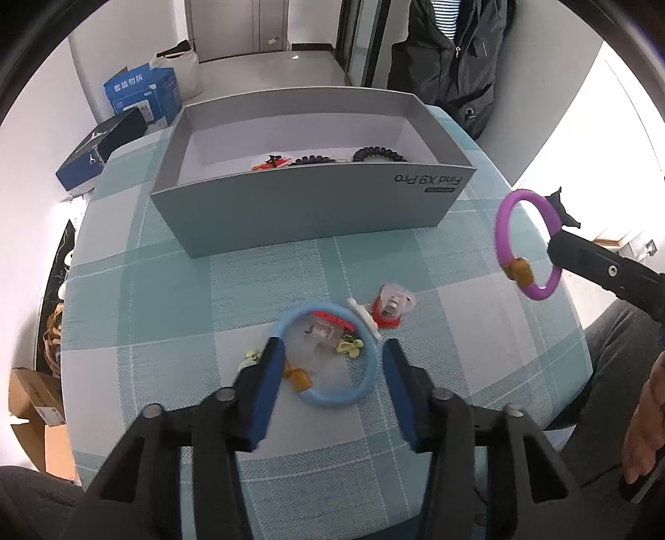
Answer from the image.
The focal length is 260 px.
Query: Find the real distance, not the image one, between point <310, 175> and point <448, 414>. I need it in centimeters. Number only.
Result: 11.3
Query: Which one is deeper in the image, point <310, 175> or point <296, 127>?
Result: point <296, 127>
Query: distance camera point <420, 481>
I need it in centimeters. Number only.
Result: 10.9
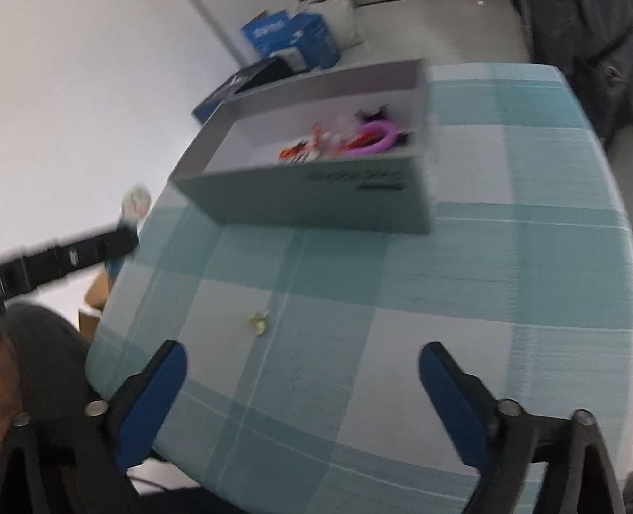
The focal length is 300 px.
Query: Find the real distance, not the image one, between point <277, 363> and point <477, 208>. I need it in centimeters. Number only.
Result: 15.0
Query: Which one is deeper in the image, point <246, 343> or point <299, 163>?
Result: point <246, 343>
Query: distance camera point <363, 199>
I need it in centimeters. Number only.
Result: 15.7
